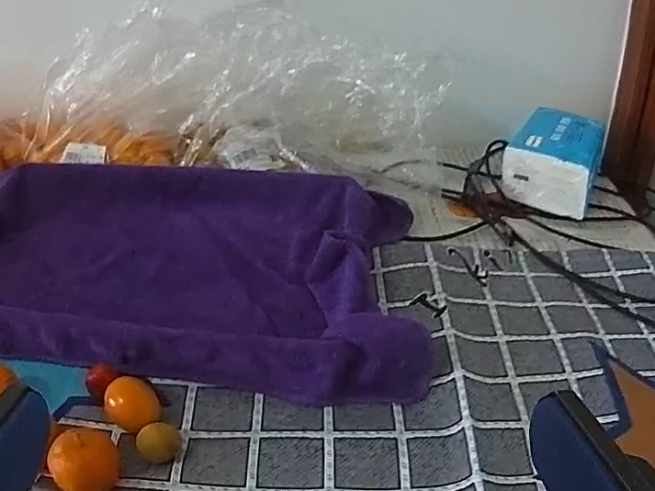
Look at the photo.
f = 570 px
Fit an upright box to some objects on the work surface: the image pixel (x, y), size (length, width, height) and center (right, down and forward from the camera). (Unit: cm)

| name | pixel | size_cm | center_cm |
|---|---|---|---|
| orange fruit | [130, 403] | [3.0, 2.4, 2.3] | [-11.3, 9.7, 31.1] |

